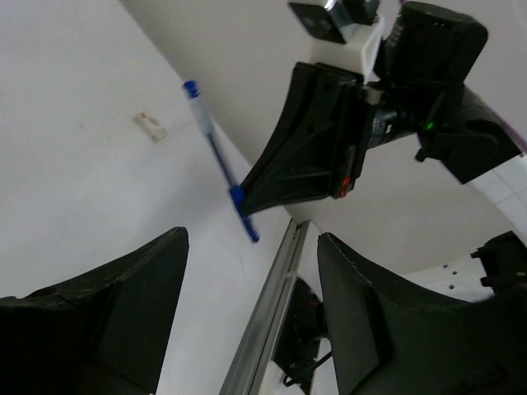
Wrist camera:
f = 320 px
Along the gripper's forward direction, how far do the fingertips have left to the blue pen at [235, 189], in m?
roughly 0.077m

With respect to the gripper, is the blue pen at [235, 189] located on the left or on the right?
left

